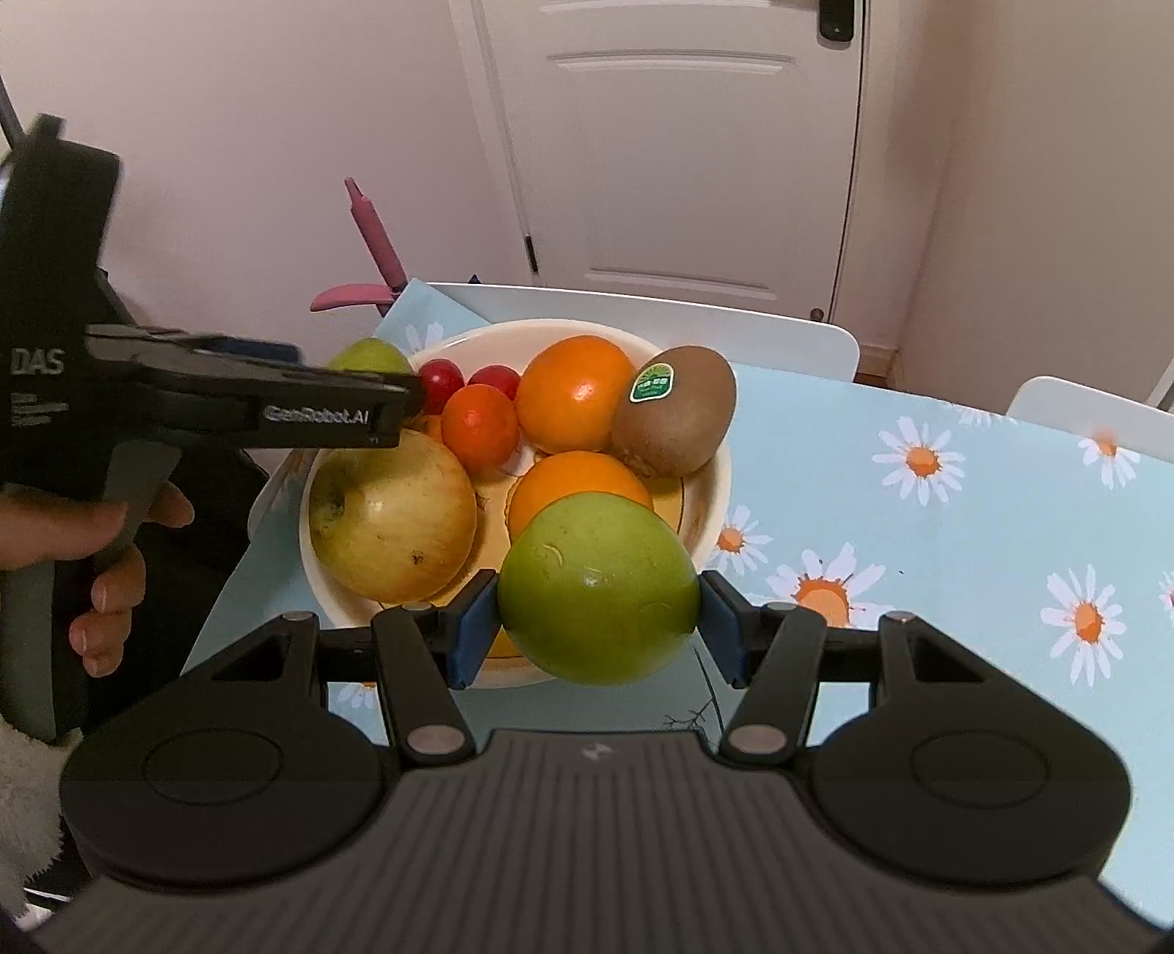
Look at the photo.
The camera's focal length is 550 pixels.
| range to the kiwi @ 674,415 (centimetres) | 20.8 |
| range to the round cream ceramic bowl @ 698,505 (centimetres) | 22.9 |
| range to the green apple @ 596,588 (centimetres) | 11.7 |
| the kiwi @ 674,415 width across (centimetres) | 4.3 |
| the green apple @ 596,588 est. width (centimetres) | 4.7 |
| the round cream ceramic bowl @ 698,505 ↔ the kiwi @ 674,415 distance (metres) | 0.044 |
